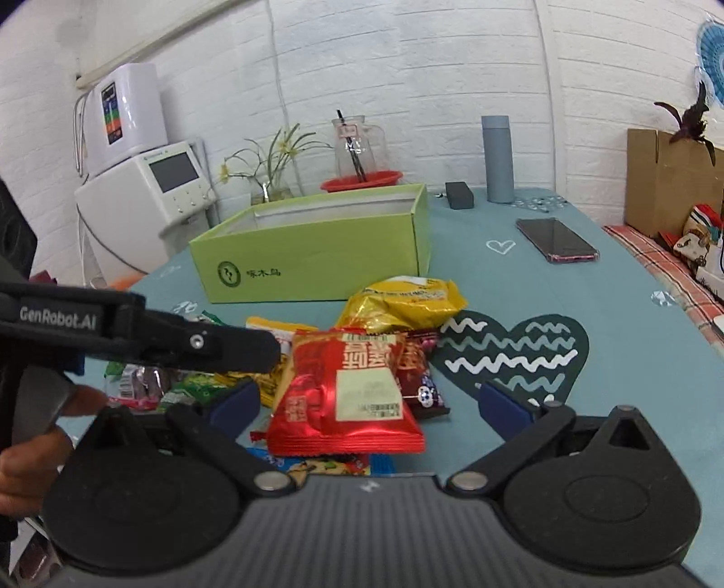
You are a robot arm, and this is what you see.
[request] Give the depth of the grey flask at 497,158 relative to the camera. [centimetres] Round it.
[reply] Approx. 61 centimetres.
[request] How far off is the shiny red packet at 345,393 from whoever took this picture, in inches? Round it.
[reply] Approx. 7 inches.
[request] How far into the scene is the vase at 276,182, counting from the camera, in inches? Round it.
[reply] Approx. 30 inches.
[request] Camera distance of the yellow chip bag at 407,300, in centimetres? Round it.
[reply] Approx. 27 centimetres.
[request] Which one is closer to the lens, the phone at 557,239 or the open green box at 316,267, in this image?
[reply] The open green box.
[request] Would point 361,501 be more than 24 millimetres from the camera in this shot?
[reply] Yes.
